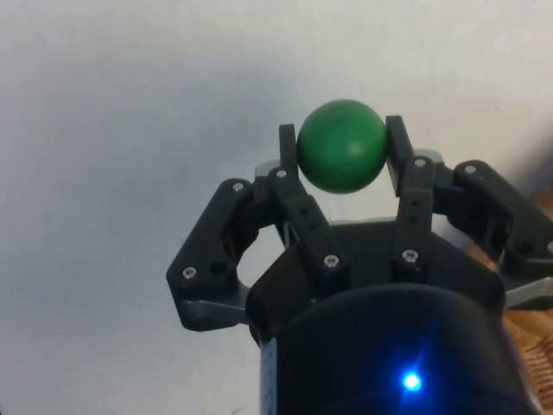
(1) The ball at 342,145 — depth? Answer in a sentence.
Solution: The estimated depth of the ball at 342,145 from the camera is 198 mm.
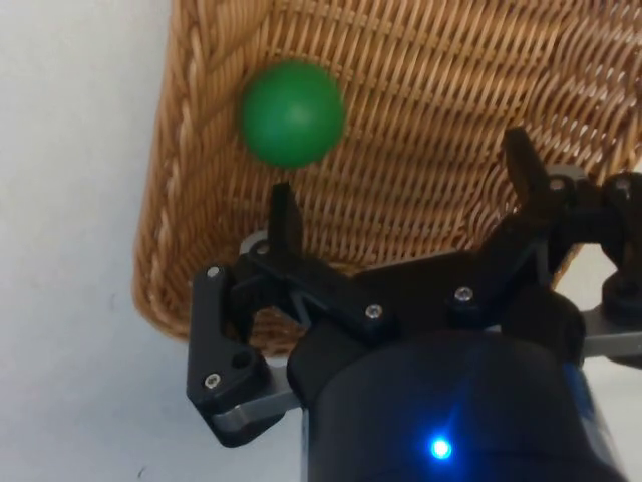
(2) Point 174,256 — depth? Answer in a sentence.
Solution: The estimated depth of point 174,256 from the camera is 276 mm.
